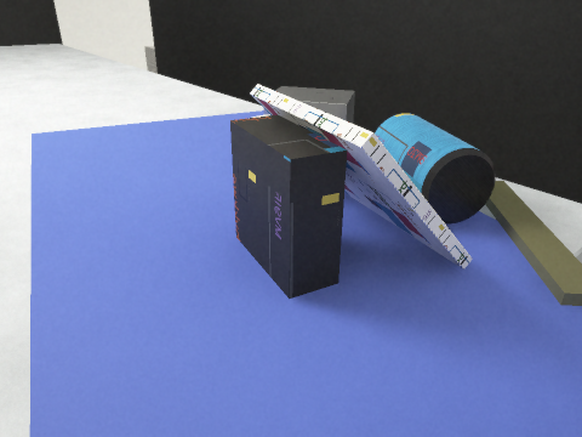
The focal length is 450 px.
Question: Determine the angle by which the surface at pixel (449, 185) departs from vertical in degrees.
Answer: 0

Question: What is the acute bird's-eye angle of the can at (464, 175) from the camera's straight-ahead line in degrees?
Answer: 12

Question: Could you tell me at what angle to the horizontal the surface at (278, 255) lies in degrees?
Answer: 90

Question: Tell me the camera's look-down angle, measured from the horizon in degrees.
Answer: 27

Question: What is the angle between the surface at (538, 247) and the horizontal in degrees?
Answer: 1

